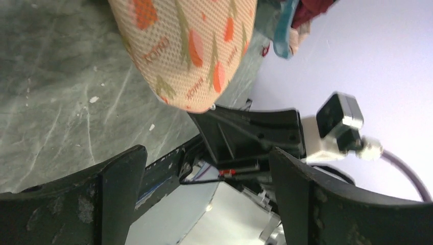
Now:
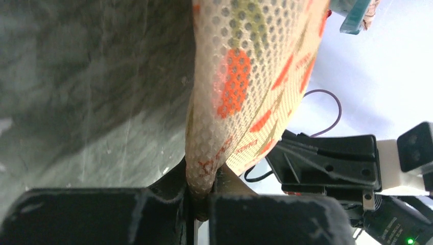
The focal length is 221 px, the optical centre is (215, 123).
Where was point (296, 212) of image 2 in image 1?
on the gripper
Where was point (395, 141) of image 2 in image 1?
[315, 116]
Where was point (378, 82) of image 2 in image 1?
hidden
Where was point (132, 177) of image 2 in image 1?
[52, 73]
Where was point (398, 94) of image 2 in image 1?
hidden
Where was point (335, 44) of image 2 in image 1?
[271, 82]
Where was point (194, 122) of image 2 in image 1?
moved
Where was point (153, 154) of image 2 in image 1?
[85, 61]
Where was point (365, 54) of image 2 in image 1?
[294, 93]
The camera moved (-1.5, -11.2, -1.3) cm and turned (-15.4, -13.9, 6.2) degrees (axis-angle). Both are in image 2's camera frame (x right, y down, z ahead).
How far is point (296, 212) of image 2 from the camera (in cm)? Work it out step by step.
Match in image 1: it moves with the camera, so can't triangulate
Estimated depth ≈ 3.2 cm
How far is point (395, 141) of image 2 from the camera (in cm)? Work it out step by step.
Match in image 1: (315, 116)
Lens distortion: small
Without the rotation = (315, 116) rotated by (15.4, 13.9, -6.2) degrees = (393, 31)
Parallax in y = 31 - 141 = -110 px
Pixels from centre = 31 - 123 = -92 px
Depth = (focal length * move down - pixels from centre * move ahead) / parallax = (221 * (-11.2) - (-92) * (-1.3)) / (-110) = (-2475.2 - 119.6) / (-110) = -2594.8 / (-110) = 23.6 cm
